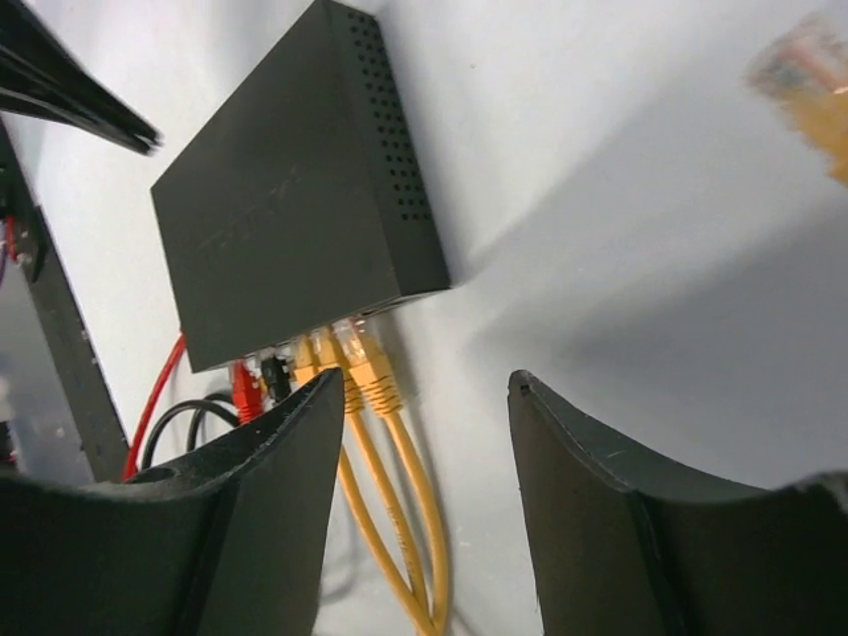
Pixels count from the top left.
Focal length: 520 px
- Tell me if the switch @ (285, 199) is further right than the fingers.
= no
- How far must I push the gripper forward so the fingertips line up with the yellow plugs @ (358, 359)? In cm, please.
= 3.2
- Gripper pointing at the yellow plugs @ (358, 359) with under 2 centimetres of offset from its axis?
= no
